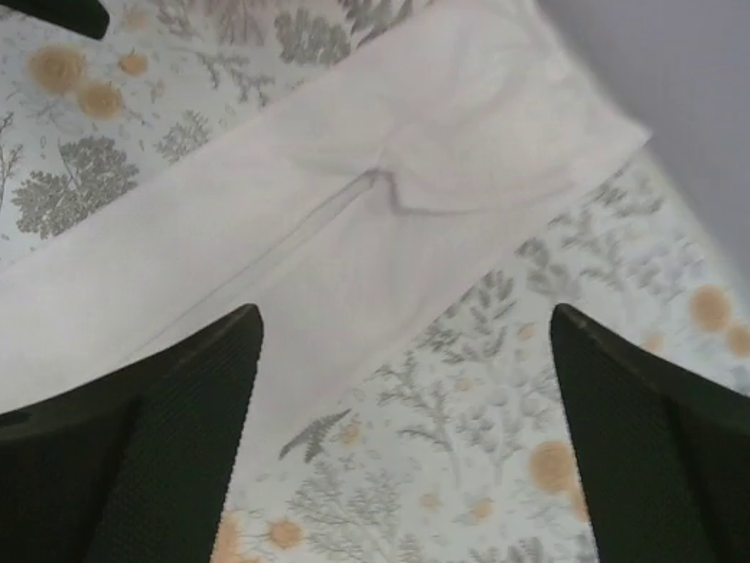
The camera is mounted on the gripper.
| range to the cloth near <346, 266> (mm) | 447 |
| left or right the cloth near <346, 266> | left |
